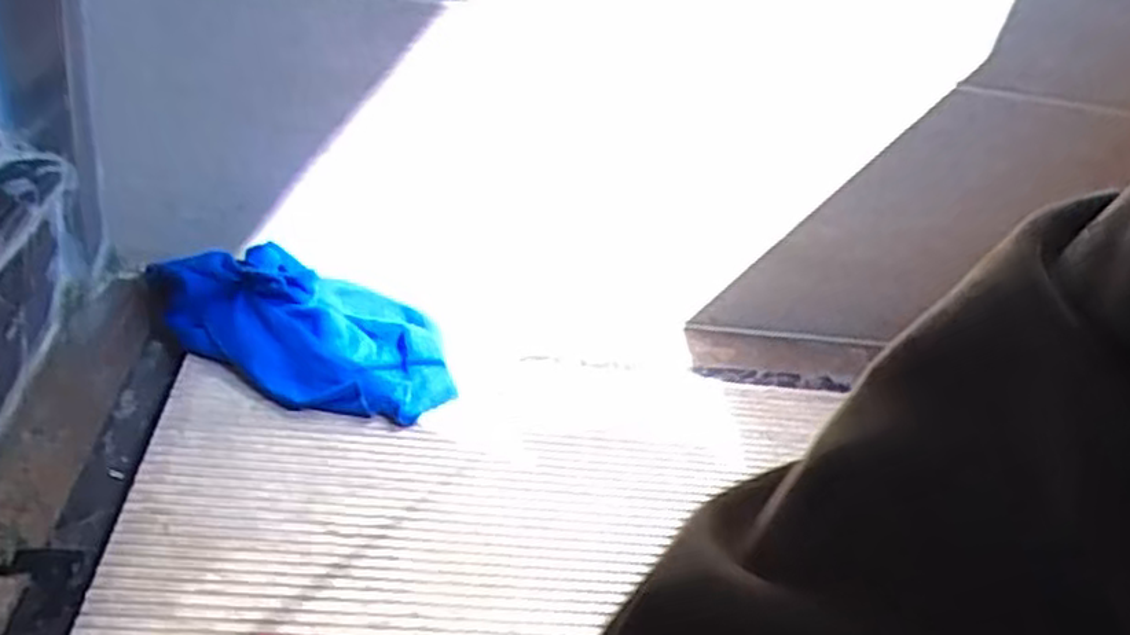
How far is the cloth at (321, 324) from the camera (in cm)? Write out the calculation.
Endpoints: (148, 267), (445, 403)
Physical span ≈ 26.7 cm
Apparent span = √((445 - 148)² + (403 - 267)²) = 327 px
Focal length ≈ 940 px
Distance = focal length × physical span / apparent span = 940 × 26.7 / 327 = 76.8 cm
